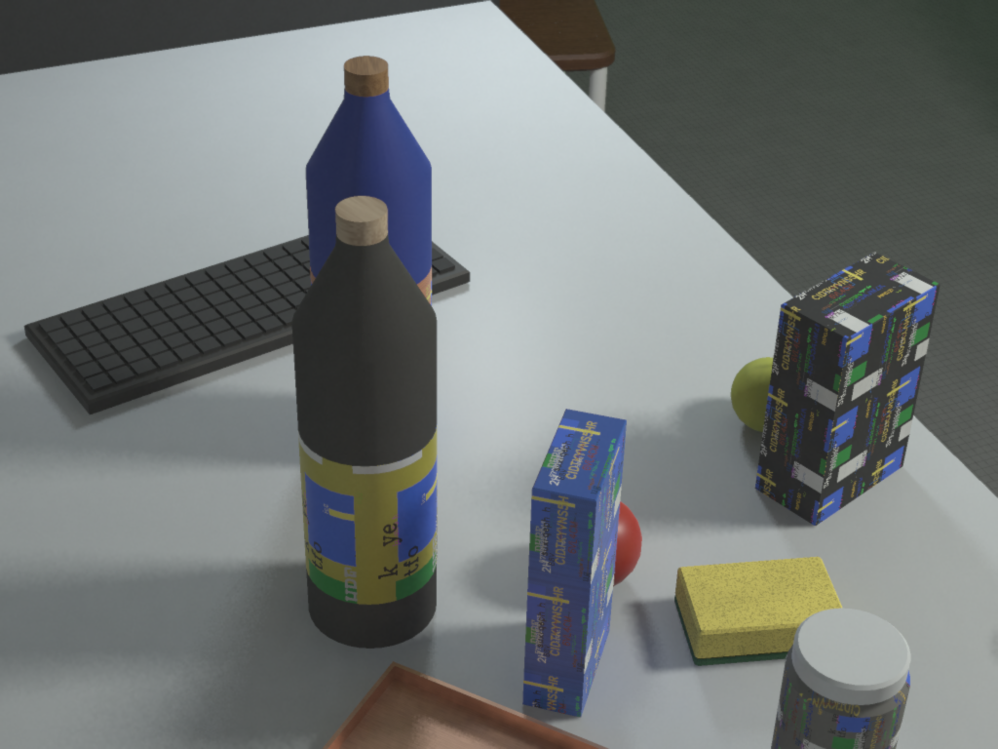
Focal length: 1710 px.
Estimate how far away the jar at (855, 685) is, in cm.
92.3
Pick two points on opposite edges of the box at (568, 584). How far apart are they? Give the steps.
Real size ≈ 19.7 cm
Opposite edges: (558, 712), (582, 412)
Size in pixels = √((582 - 558)² + (712 - 412)²) = 301 px
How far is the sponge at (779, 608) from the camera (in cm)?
113.6
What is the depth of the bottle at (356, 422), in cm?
106.1
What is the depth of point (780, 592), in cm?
114.3
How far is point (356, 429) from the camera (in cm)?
102.9
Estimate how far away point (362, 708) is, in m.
1.075
